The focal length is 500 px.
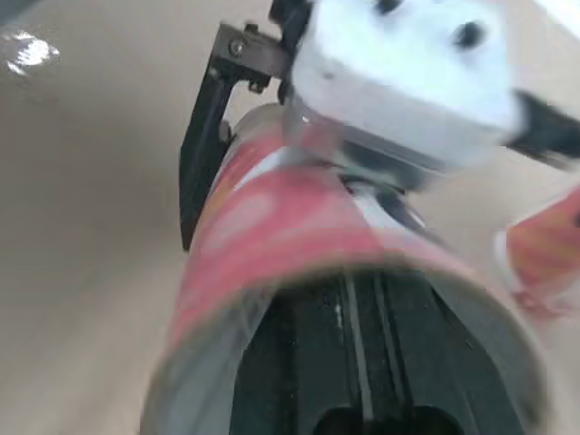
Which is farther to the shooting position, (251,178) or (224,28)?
(224,28)

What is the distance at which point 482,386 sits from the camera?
0.203 feet

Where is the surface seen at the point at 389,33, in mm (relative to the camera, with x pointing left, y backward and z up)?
(-20, -98, 36)

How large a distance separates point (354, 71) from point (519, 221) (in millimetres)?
245

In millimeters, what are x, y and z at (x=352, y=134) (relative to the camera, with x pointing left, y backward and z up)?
(-13, -101, 17)

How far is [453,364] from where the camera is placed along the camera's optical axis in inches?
2.48

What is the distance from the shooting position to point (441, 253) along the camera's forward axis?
0.078 meters

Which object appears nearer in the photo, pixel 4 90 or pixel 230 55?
pixel 230 55

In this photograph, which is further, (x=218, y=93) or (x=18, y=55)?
(x=18, y=55)

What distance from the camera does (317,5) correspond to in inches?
3.86

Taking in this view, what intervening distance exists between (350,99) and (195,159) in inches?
3.99

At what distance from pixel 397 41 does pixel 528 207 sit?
0.283 m

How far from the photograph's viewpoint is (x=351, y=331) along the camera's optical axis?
0.066 m

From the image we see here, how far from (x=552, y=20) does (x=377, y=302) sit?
553mm

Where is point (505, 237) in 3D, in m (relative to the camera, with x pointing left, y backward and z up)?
(-0.130, -0.299, -0.012)

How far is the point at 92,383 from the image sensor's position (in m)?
0.181

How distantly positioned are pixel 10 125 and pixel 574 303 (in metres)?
0.288

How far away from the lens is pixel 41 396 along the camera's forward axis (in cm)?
17.3

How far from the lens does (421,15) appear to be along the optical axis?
4.05 inches

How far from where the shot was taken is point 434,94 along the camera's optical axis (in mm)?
94

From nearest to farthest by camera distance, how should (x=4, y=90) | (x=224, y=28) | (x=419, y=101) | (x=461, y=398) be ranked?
1. (x=461, y=398)
2. (x=419, y=101)
3. (x=224, y=28)
4. (x=4, y=90)

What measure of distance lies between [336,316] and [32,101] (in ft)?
0.675

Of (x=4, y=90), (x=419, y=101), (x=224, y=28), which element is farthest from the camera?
(x=4, y=90)
